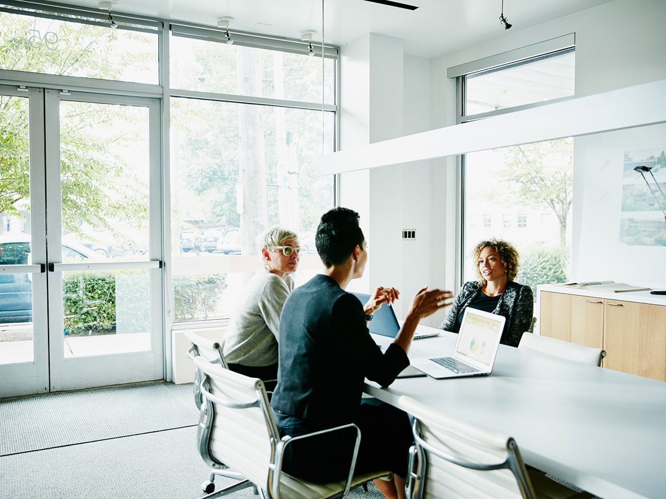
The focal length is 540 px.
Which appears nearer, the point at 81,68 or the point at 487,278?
the point at 487,278

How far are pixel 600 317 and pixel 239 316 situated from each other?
2696mm

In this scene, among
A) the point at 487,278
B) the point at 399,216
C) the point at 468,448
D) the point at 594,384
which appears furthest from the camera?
the point at 399,216

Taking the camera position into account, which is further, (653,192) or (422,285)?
(422,285)

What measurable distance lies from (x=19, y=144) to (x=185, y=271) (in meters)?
1.66

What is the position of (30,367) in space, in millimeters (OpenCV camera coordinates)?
(-2414, 943, 4281)

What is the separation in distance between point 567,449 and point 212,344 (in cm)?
140

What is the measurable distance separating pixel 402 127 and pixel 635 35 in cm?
214

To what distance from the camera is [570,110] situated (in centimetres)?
180

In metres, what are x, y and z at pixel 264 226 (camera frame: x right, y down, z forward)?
(-0.65, -0.22, 5.15)

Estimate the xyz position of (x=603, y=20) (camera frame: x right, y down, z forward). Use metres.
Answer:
(2.19, -1.85, 4.39)

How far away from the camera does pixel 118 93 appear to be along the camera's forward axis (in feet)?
14.8

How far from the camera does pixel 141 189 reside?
468cm

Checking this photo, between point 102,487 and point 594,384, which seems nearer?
point 594,384

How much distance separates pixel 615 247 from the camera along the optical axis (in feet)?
14.1

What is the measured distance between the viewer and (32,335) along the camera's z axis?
14.1 feet

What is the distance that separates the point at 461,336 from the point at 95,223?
10.8 ft

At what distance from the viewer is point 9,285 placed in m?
4.23

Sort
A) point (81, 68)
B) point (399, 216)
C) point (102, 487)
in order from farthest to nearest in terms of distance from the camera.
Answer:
1. point (399, 216)
2. point (81, 68)
3. point (102, 487)

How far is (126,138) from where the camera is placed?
461 centimetres

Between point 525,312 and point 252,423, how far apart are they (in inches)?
77.7

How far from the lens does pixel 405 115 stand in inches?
226

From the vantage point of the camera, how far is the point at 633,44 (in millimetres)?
4195
